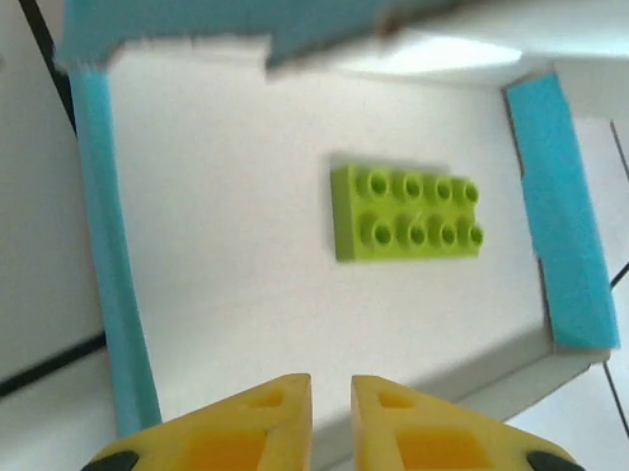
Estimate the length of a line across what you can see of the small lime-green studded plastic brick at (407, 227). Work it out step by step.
Actual span ≈ 3.1 cm
Edges: (405, 171), (409, 258)
Apparent span = √((409 − 405)² + (258 − 171)²) = 87 px
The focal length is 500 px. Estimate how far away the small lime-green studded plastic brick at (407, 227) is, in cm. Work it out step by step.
Distance from the camera = focal length × actual span ÷ apparent span = 500 × 3.1 ÷ 87 = 17.8 cm
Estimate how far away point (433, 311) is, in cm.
19.5
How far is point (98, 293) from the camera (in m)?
0.125
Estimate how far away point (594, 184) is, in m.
0.287
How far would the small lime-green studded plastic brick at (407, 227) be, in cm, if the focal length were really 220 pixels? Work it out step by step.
Distance from the camera = focal length × actual span ÷ apparent span = 220 × 3.1 ÷ 87 = 7.8 cm
